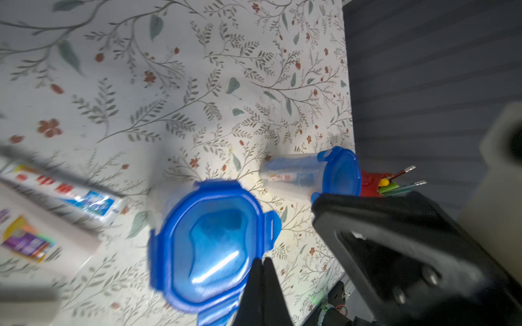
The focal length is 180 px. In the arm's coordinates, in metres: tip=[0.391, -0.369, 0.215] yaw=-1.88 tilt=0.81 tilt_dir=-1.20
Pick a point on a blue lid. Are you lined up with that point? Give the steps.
Blue lid: pixel (218, 231)
Going straight down, the gripper lands at: (220, 238)
Offset right in the image: about -0.002 m
Offset up in the image: about 0.005 m
Image right, in the arm's axes = (cos(yaw), sin(yaw)) = (cos(-1.88), sin(-1.88)) = (-0.304, -0.953)
Image up, in the arm's axes = (-sin(yaw), cos(yaw)) = (0.953, -0.304)
Move = offset right * image right + offset up * image up = -0.002 * (-0.304, -0.953) + 0.005 * (0.953, -0.304) = (0.005, 0.000) m
New position = tip + move = (0.391, -0.369) + (0.005, 0.000) = (0.396, -0.369) m
Length of the move = sqrt(0.005^2 + 0.000^2) = 0.005 m
Lined up (within 0.02 m)? 0.005 < 0.02, so yes
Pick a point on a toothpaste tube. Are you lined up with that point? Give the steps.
Toothpaste tube: pixel (102, 205)
Going straight down, the gripper lands at: (220, 238)
Offset right in the image: about -0.069 m
Offset up in the image: about 0.008 m
Image right, in the arm's axes = (cos(yaw), sin(yaw)) = (cos(-1.88), sin(-1.88)) = (-0.304, -0.953)
Image up, in the arm's axes = (-sin(yaw), cos(yaw)) = (0.953, -0.304)
Move = offset right * image right + offset up * image up = -0.069 * (-0.304, -0.953) + 0.008 * (0.953, -0.304) = (0.029, 0.063) m
New position = tip + move = (0.391, -0.369) + (0.029, 0.063) = (0.420, -0.306) m
Length of the move = sqrt(0.029^2 + 0.063^2) = 0.069 m
Lined up (within 0.02 m)? 0.069 >= 0.02, so no
